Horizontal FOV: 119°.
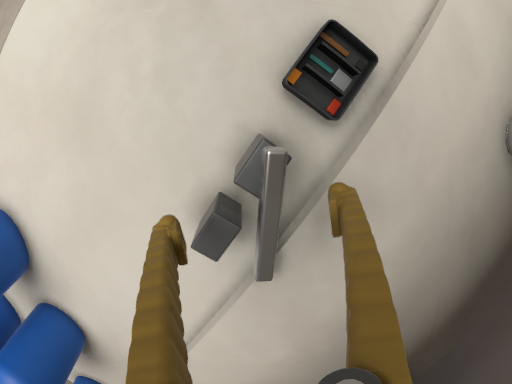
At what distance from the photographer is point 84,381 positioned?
0.503 meters

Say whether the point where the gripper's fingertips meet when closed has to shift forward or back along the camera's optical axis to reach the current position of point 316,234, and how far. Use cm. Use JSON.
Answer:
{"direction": "forward", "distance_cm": 7.3}

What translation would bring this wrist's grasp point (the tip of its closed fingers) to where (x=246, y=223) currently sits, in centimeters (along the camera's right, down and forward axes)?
(-1.4, 2.3, 14.0)

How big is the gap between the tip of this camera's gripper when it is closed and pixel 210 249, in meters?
0.094

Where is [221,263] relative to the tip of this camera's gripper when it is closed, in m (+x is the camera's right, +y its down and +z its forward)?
(-0.056, 0.093, 0.160)

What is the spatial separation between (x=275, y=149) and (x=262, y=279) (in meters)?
0.162

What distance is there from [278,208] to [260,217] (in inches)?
0.86

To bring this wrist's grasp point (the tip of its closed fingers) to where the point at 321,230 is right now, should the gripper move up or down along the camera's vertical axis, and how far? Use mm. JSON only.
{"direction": "down", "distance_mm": 24}

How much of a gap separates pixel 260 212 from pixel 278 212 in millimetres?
19

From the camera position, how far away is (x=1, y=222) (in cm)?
31.3

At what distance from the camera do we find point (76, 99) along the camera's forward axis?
0.973 ft

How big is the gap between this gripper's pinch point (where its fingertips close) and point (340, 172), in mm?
123

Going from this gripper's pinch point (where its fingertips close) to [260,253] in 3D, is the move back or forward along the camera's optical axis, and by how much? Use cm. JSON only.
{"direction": "forward", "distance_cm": 4.8}

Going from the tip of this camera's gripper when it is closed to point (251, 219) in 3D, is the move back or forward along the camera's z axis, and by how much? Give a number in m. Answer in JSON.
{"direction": "forward", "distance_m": 0.138}

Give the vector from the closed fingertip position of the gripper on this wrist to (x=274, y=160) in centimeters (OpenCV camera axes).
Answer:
(1.9, -5.6, 0.8)

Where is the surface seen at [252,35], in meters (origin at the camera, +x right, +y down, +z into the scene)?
(-0.005, -0.214, 0.290)

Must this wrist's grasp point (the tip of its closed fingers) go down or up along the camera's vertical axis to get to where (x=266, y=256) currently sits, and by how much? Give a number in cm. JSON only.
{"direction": "down", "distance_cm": 5.1}

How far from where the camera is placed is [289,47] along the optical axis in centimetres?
29.7

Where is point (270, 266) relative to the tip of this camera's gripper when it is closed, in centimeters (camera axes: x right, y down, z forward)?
(1.9, 6.5, 5.8)

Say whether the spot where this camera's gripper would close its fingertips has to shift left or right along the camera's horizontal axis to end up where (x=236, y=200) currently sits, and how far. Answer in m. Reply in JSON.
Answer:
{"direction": "left", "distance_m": 0.028}
